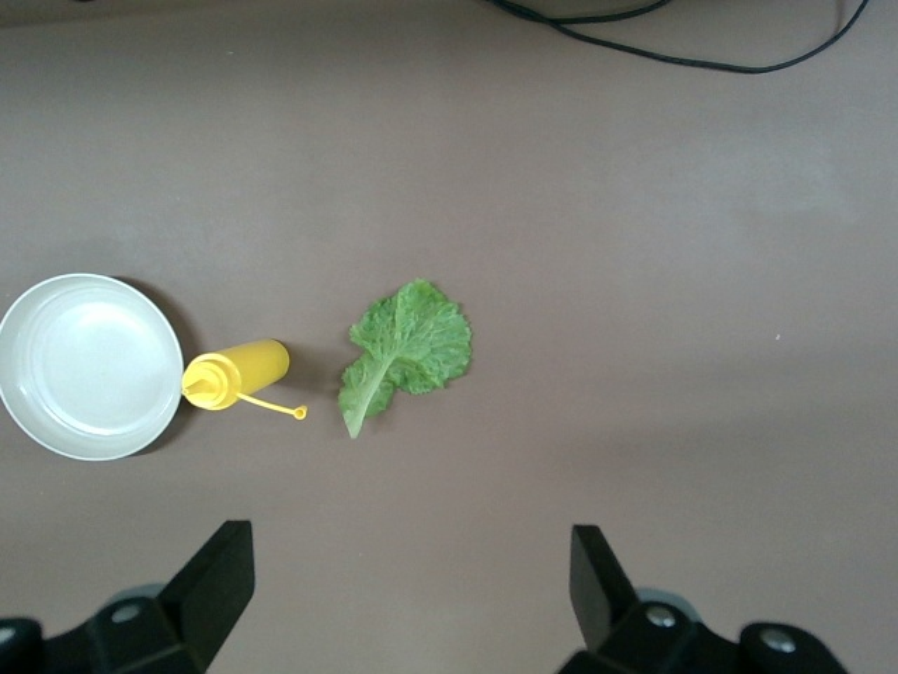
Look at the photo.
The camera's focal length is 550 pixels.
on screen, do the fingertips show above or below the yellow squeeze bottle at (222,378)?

Below

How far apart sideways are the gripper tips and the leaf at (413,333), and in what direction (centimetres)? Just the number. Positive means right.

-2.6

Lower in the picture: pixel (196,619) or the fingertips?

Pixel (196,619)

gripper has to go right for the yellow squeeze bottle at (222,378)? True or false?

False

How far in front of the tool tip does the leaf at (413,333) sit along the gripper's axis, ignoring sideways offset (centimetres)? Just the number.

40.4

